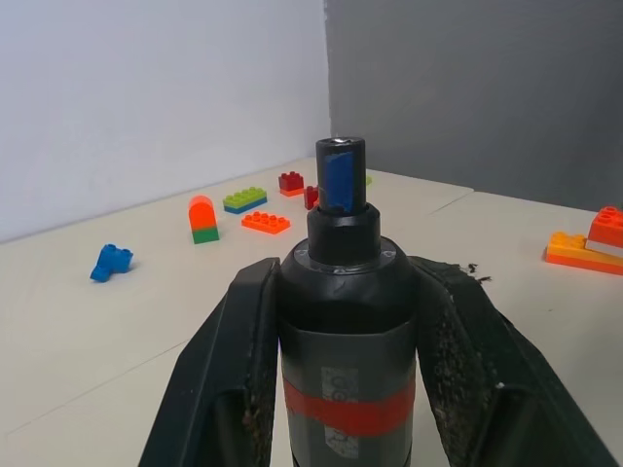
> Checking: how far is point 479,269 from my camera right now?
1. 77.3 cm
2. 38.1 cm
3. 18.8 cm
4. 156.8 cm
2
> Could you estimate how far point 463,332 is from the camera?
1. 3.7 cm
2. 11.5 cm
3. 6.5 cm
3
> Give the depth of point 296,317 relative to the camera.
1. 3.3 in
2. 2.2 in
1
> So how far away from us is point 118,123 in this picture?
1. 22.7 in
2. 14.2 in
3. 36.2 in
1
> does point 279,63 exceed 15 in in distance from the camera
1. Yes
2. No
1
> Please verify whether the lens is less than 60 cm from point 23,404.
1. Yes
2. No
1
